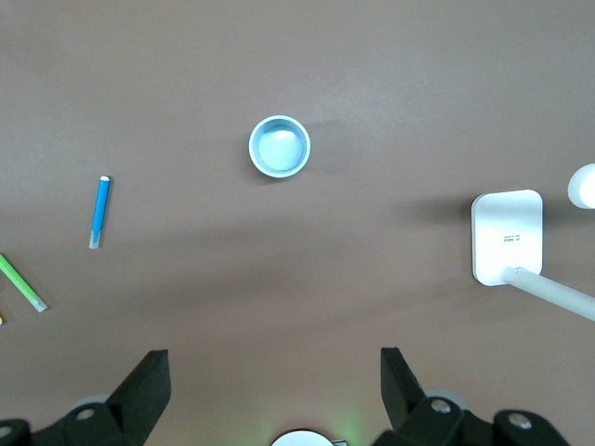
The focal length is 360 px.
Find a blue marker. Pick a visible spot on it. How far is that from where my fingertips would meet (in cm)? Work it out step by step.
Where the fingertips would meet: at (276, 355), depth ≈ 16.4 cm
Blue marker: at (104, 181), depth ≈ 62.5 cm
Ahead = object depth - fingertip depth = 62.5 - 16.4 = 46.1 cm
Right of the fingertips ≈ -33.0 cm
Down from the fingertips ≈ -13.5 cm
Total distance = √(ahead² + right² + down²) = √(46.1² + (-33.0)² + (-13.5)²) = 58.3 cm
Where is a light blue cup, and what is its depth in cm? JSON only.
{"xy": [280, 139], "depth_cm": 60.7}
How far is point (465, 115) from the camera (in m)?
0.611
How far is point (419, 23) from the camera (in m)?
0.587
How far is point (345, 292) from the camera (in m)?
0.667
